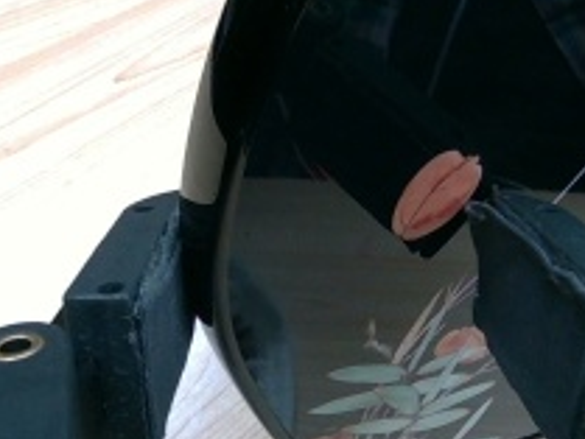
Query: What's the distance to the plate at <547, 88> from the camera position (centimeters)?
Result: I'd say 9.0 centimeters.
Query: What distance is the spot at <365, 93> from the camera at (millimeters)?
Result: The spot at <365, 93> sits about 79 millimeters away.
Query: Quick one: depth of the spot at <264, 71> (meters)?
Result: 0.073 meters, roughly.
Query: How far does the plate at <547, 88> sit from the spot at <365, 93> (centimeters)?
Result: Around 3.0 centimeters, point to point.
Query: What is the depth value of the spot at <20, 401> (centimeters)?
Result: The spot at <20, 401> sits about 6.3 centimeters away.
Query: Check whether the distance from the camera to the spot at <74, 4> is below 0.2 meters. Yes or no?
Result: No
